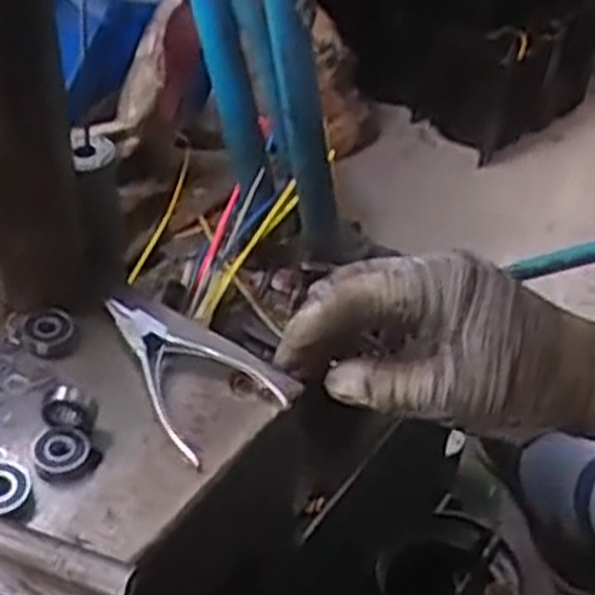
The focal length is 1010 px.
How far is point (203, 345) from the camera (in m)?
0.583
